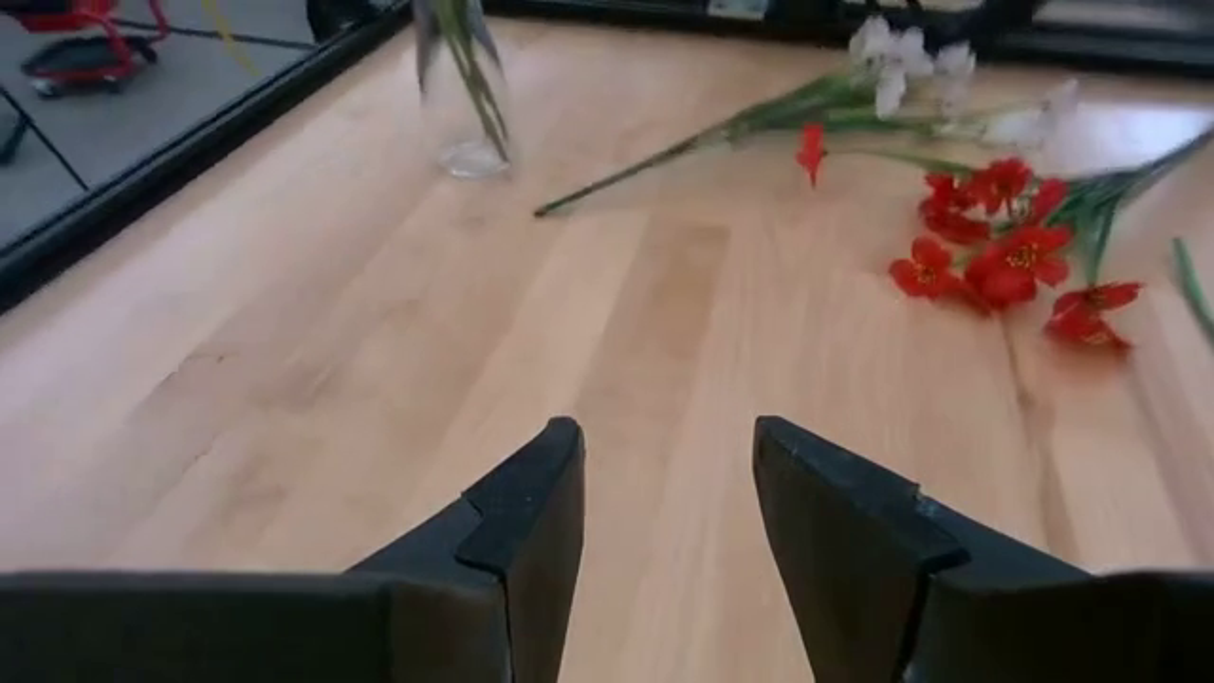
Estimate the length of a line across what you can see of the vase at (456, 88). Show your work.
Physical size ≈ 5.0 cm
Edge pixels: (421, 92), (504, 83)
Size in pixels = √((504 − 421)² + (92 − 83)²) = 83 px
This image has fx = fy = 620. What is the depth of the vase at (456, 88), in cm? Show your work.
Distance = focal length × physical size ÷ size in pixels = 620 × 5.0 ÷ 83 = 37.3 cm
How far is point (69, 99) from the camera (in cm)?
248.7
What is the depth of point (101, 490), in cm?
24.3
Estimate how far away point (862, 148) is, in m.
0.415
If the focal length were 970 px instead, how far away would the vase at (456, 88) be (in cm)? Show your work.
Distance = focal length × physical size ÷ size in pixels = 970 × 5.0 ÷ 83 = 58.4 cm
